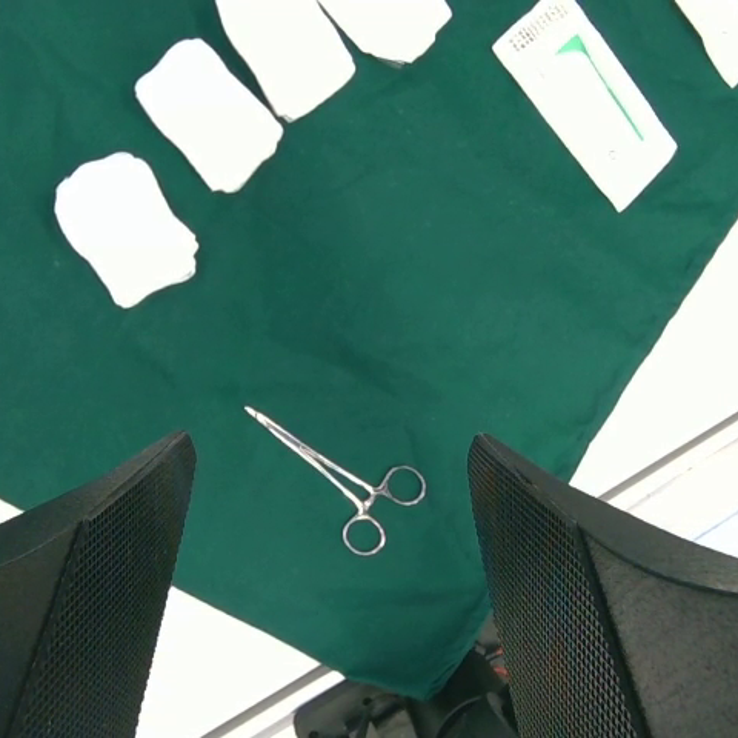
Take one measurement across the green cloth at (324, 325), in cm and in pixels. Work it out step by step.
Real size ≈ 34.0 cm
Edge pixels: (324, 105), (324, 661)
Apparent size = 661 − 105 = 556 px
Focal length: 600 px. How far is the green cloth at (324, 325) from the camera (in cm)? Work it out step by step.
Distance = focal length × real size ÷ apparent size = 600 × 34.0 ÷ 556 = 36.7 cm
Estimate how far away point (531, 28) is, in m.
0.35
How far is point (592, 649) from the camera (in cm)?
8.2
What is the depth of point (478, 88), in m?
0.35
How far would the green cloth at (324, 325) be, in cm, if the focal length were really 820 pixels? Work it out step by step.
Distance = focal length × real size ÷ apparent size = 820 × 34.0 ÷ 556 = 50.1 cm
